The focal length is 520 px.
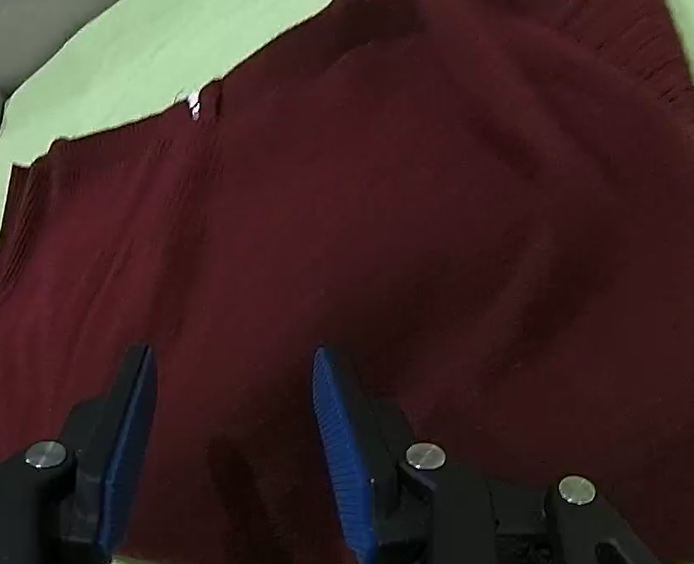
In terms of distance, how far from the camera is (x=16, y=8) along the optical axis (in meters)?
0.417

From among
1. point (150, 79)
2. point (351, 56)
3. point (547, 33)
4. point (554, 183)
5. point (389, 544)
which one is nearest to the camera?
point (389, 544)

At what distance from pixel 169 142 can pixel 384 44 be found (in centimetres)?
13.7

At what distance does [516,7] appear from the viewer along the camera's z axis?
20.2cm

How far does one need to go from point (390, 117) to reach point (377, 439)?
0.140 metres

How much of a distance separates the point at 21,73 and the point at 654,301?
65.3 cm

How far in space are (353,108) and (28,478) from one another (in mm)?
186

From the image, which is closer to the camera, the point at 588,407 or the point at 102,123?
the point at 588,407

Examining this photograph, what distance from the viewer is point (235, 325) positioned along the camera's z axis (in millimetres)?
183

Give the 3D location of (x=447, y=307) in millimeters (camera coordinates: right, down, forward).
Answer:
(30, 8, 154)

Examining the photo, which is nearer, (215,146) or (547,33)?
(547,33)

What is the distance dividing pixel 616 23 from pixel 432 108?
0.279 feet

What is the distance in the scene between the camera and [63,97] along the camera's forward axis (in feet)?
1.394

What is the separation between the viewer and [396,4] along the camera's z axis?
0.727ft

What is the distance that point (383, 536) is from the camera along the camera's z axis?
2.90 inches

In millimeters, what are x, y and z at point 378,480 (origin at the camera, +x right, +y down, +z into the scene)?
(6, 32, 81)

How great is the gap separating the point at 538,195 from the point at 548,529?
0.104 meters

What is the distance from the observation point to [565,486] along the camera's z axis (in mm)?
80

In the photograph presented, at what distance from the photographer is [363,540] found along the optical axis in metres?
0.078

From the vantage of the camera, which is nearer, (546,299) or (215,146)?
(546,299)

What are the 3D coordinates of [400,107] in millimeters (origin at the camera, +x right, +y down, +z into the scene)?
(23, -68, 197)

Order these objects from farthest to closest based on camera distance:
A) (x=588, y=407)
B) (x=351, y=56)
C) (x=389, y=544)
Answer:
(x=351, y=56) > (x=588, y=407) > (x=389, y=544)

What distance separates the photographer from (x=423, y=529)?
0.246ft
